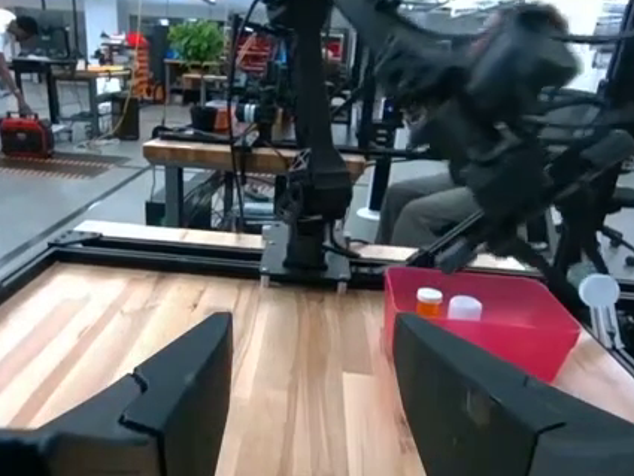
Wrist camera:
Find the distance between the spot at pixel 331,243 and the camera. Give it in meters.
0.713 m

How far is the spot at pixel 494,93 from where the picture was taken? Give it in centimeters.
45.3 cm

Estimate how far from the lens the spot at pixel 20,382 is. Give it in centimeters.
43.1 cm

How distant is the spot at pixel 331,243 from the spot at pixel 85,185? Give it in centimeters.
389.4 cm

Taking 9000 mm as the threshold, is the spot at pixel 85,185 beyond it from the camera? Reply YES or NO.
NO

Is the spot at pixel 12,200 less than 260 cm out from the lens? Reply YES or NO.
NO

